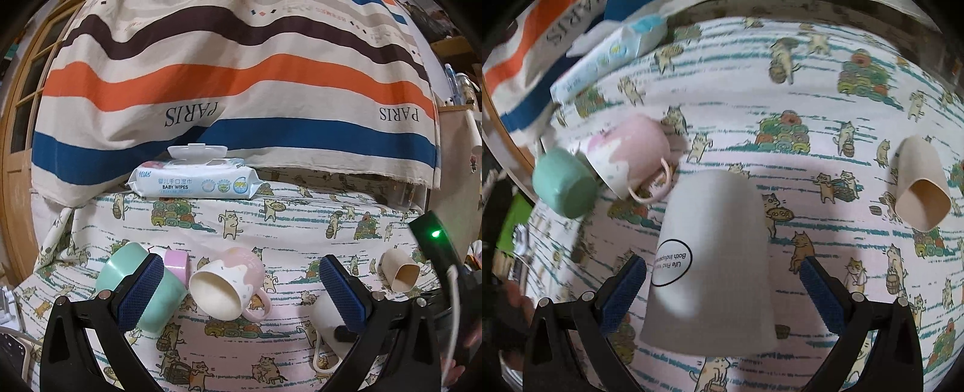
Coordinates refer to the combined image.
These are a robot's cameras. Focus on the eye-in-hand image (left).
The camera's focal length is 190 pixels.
will need to grip the baby wipes pack located at (192,181), how wide is it
(Unit: centimeters) Just the number.

9.1

Which is at a greater distance from the camera, the baby wipes pack located at (192,181) or the mint green cup located at (118,266)?

baby wipes pack

Quick one: depth of the pink cup located at (177,263)? (Unit: centimeters) Just the number.

25.8

